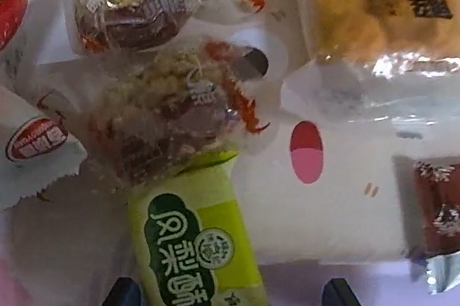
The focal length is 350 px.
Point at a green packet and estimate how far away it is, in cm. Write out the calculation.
Location: (199, 269)
Opposite edges: (141, 278), (250, 245)
Apparent size = √((250 - 141)² + (278 - 245)²) = 114 px
Real size ≈ 3.9 cm
Distance from the camera = focal length × real size / apparent size = 350 × 3.9 / 114 = 12.0 cm
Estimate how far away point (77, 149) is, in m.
0.108
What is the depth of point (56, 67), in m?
0.150
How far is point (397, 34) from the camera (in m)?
0.101
